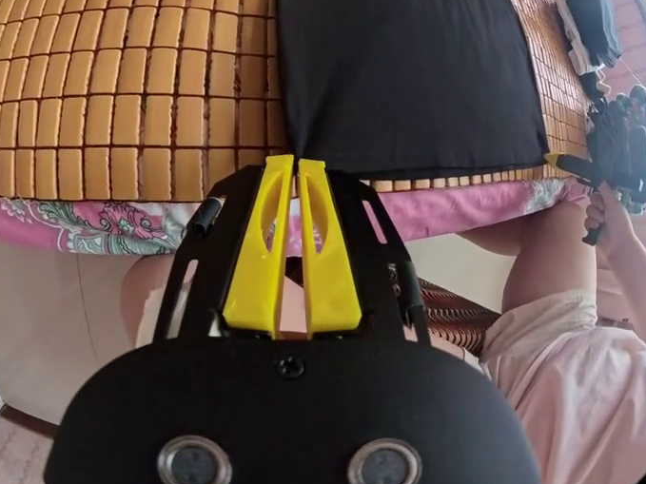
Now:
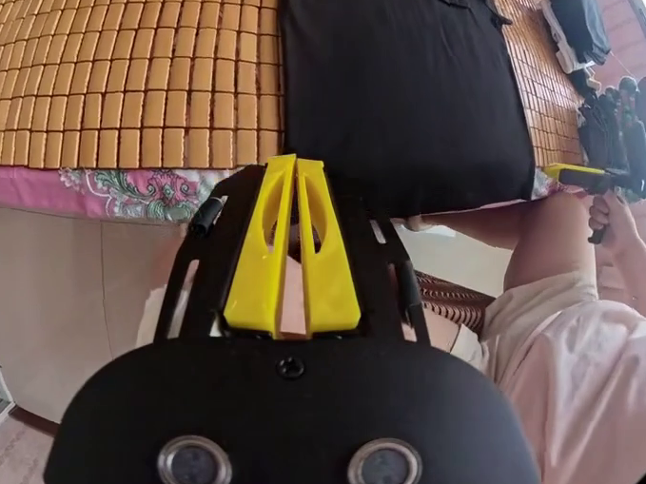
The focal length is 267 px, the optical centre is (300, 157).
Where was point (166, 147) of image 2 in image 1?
[114, 173]
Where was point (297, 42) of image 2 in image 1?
[291, 26]
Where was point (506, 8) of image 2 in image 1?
out of view
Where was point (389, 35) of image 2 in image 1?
[405, 22]
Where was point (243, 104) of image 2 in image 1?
[216, 110]
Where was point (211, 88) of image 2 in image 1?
[174, 90]
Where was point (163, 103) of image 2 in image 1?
[109, 112]
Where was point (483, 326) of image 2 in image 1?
[483, 348]
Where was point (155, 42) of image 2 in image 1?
[103, 27]
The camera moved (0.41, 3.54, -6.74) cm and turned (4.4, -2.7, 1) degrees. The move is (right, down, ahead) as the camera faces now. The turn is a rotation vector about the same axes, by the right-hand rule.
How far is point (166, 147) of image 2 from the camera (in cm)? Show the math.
Match in image 1: (114, 173)
Lens distortion: too large to triangulate
Depth ≈ 23.4 cm
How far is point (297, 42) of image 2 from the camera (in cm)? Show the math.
Match in image 1: (291, 26)
Lens distortion: too large to triangulate
Depth ≈ 28.7 cm
